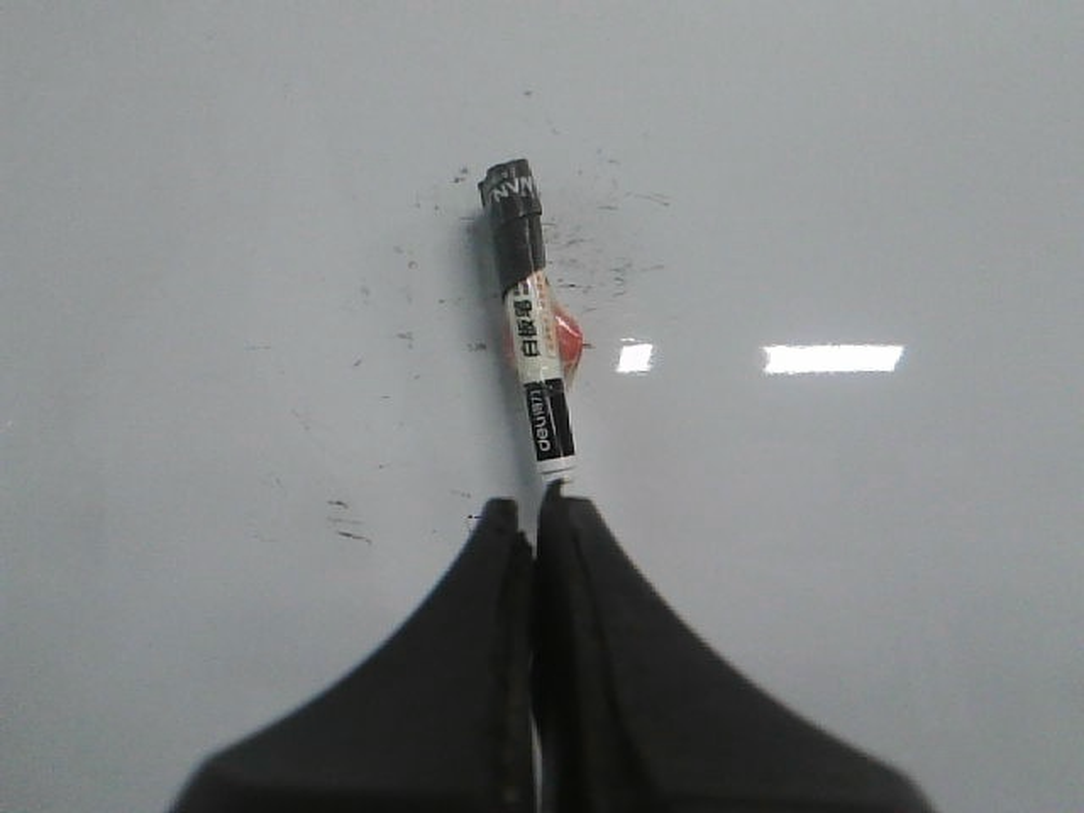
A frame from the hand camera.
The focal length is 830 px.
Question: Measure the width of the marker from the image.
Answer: Maybe 1.6 centimetres.

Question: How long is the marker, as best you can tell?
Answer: It's 11.4 centimetres long.

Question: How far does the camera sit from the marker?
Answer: Around 29.1 centimetres.

